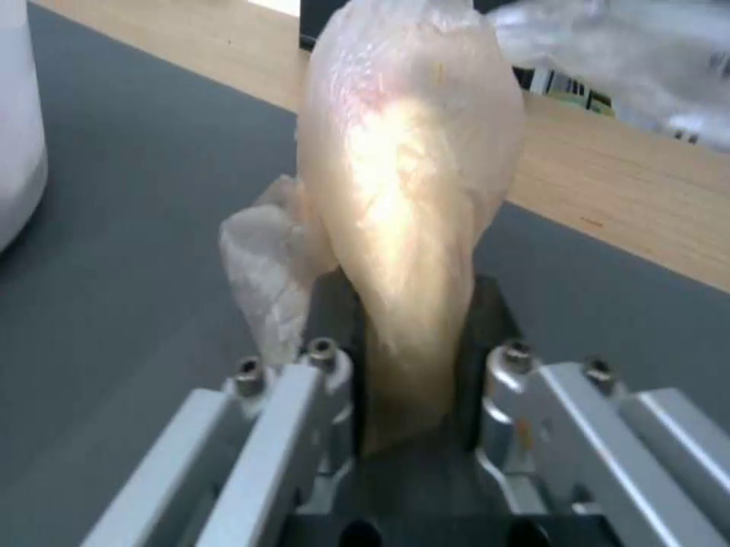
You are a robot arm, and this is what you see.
The point at (630,341) sits 142 millimeters from the camera.
In this image, the depth of the point at (261,232) is roughly 124 millimeters.
As for the point at (616,296) and the point at (584,345), the farther away is the point at (616,296).
Measured in 3D, the distance from the point at (584,345) to the point at (674,349) is 40 millimeters.
The point at (674,349) sits 143 millimeters from the camera.
Looking through the camera, the point at (638,332) is about 146 millimeters away.
In camera coordinates, the point at (597,309) has a depth of 151 millimeters.
